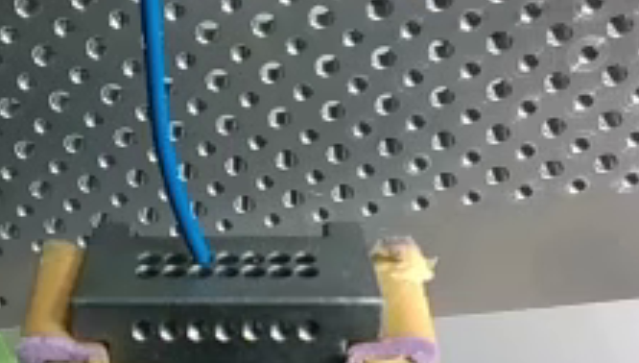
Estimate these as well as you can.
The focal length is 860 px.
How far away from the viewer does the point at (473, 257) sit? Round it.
about 38 cm
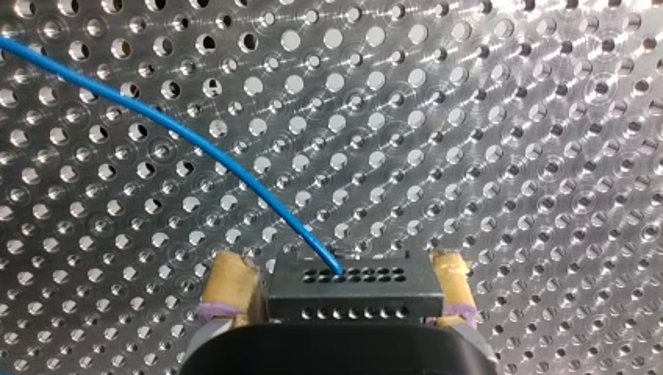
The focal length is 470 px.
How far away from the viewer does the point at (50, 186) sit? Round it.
about 25 cm
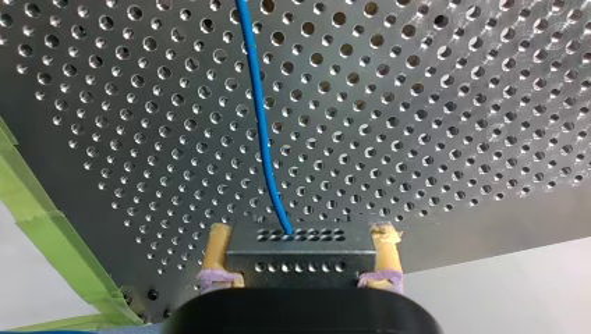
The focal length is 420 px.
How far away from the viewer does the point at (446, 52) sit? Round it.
about 28 cm
